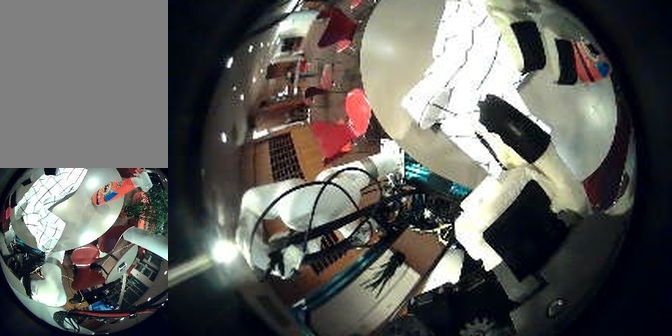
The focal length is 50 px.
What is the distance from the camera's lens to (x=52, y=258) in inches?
9.94

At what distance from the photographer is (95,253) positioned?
35.21 inches

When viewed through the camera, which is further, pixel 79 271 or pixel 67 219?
pixel 79 271

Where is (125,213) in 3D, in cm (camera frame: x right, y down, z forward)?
(96.4, -87.0, 74.0)

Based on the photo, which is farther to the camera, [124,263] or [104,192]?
[124,263]

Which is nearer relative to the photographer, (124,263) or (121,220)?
(124,263)

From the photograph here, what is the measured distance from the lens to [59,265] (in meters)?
0.260

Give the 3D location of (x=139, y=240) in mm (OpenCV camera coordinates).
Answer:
(1458, -207, 875)

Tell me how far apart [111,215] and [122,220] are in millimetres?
1761

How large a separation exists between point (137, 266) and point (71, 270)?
15.319 feet

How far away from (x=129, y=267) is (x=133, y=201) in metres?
2.241

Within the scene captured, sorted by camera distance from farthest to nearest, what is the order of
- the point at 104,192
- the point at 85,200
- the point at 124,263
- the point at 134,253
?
the point at 134,253
the point at 124,263
the point at 85,200
the point at 104,192

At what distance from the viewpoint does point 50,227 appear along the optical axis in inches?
8.28

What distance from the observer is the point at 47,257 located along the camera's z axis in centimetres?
25.1

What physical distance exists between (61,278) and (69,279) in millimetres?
1610

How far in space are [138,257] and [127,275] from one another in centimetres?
166.1

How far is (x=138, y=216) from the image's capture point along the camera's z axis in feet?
1.821

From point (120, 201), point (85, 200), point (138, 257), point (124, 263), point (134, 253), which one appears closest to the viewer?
point (85, 200)

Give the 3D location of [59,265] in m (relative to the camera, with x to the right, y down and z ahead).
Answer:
(-0.123, 0.069, 0.264)

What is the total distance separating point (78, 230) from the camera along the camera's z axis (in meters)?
0.271

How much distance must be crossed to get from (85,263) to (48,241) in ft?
2.562

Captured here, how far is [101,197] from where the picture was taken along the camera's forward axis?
0.124 m

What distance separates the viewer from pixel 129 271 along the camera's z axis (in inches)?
96.40
